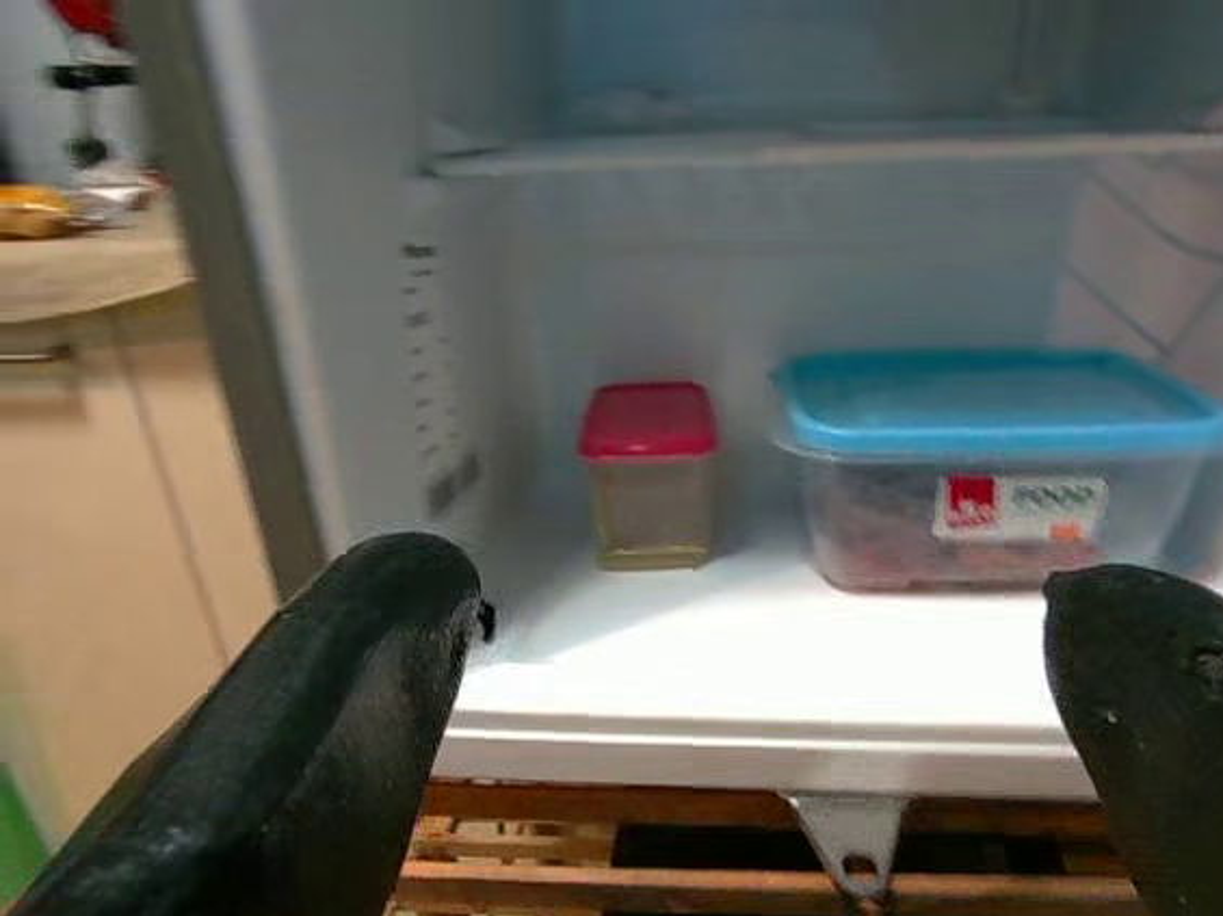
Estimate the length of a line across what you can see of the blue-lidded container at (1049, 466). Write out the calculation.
Actual size ≈ 16.3 cm
Edges: (802, 474), (1205, 461)
Apparent size = √((1205 − 802)² + (474 − 461)²) = 403 px
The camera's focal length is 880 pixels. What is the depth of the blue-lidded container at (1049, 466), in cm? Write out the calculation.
Distance = focal length × actual size ÷ apparent size = 880 × 16.3 ÷ 403 = 35.6 cm
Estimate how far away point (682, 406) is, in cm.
44.6
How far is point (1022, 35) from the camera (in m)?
0.514
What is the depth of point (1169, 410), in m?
0.371
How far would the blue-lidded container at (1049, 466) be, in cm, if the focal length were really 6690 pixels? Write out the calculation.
Distance = focal length × actual size ÷ apparent size = 6690 × 16.3 ÷ 403 = 270.6 cm
